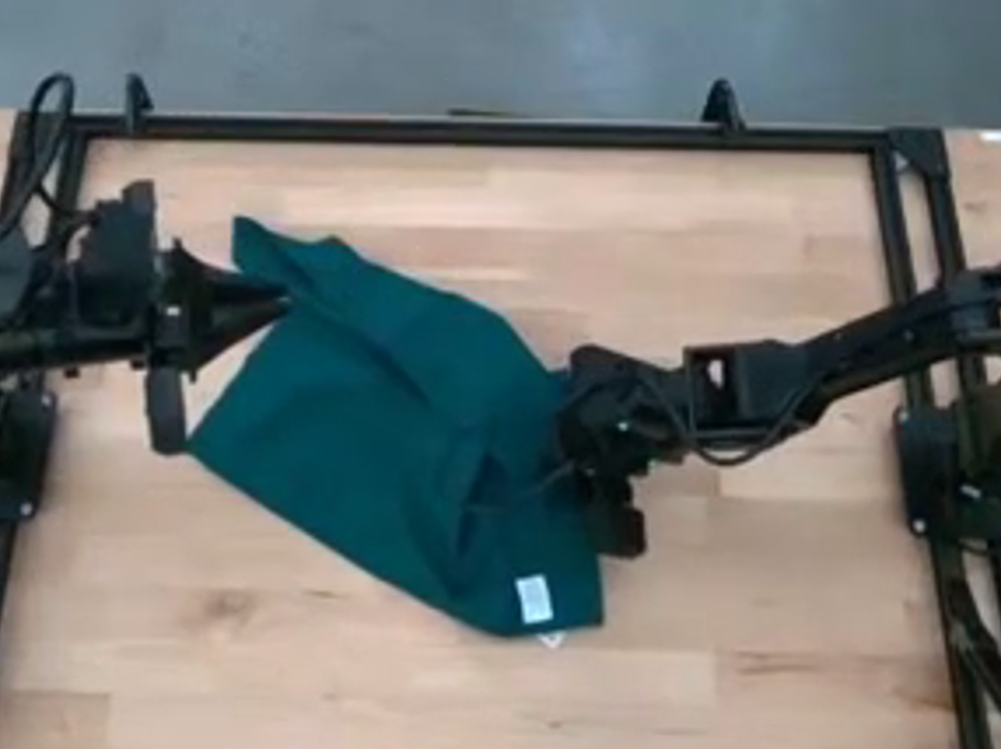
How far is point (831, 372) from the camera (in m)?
0.789
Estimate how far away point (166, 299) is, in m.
0.716
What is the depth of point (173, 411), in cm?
64.3
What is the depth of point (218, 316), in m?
0.703
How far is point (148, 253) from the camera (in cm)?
64.5
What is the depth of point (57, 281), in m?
0.680
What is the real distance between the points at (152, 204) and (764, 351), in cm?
45.8
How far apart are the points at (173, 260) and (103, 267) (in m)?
0.086
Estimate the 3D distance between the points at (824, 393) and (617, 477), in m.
0.219
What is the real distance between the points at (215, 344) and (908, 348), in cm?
45.4
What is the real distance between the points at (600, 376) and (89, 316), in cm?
39.7
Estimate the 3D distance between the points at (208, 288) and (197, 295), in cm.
1.1
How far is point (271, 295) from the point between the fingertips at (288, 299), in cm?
1.2
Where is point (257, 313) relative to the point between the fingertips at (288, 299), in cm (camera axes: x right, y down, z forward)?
-1.7, 0.9, -2.1
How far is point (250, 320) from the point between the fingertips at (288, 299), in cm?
3.5
